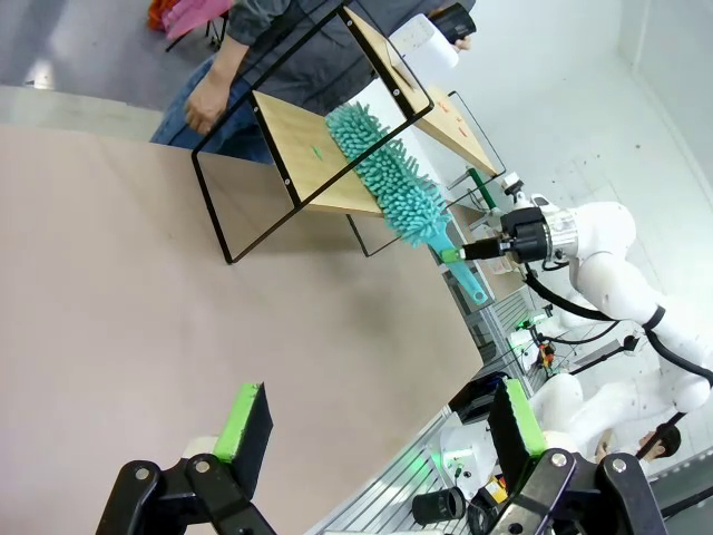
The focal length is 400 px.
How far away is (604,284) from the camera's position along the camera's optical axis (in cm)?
55.6

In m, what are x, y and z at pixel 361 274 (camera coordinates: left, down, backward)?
(-0.011, 0.003, -0.856)

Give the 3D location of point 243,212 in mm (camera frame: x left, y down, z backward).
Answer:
(189, -102, -653)

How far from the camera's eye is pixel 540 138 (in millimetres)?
3290

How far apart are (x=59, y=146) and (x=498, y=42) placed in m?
2.96

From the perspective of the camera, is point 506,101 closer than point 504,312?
No

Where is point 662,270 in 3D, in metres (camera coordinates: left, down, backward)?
(-2.574, -0.027, -2.709)

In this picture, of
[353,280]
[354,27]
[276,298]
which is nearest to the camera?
[354,27]

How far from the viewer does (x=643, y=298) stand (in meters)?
0.52

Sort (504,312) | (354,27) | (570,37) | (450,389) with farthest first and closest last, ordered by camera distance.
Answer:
1. (570,37)
2. (504,312)
3. (450,389)
4. (354,27)

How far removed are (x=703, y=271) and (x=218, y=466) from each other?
379.7 centimetres

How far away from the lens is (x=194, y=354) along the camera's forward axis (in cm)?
46.0

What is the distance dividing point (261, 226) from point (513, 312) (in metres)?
2.01

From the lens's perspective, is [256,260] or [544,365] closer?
[256,260]

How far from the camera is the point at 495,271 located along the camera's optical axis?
6.978ft

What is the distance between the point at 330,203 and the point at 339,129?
199 millimetres

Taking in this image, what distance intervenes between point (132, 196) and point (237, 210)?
7.64 inches

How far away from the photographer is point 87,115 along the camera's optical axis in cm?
158.4

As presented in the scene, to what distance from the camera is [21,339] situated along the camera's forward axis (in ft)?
0.97

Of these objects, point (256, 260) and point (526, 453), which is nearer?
point (526, 453)

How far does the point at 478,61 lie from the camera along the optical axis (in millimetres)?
2677

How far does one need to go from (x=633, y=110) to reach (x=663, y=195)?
800 mm

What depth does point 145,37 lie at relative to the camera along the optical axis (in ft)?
7.09
